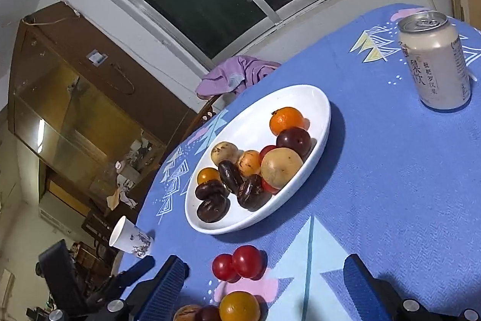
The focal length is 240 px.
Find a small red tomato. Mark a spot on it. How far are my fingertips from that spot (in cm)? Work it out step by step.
Where the fingertips would meet: at (266, 259), depth: about 12.9 cm
Small red tomato: at (224, 271), depth: about 23.6 cm
Forward = object depth - fingertip depth = 23.6 - 12.9 = 10.7 cm
Right of the fingertips: about -4.4 cm
Down from the fingertips: about 4.4 cm
Straight-line distance = sqrt(forward^2 + right^2 + down^2) = sqrt(10.7^2 + (-4.4)^2 + 4.4^2) = 12.4 cm
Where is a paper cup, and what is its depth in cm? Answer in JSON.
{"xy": [129, 238], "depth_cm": 41.5}
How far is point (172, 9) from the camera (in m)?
1.074
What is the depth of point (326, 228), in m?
0.211
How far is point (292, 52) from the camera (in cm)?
117.1
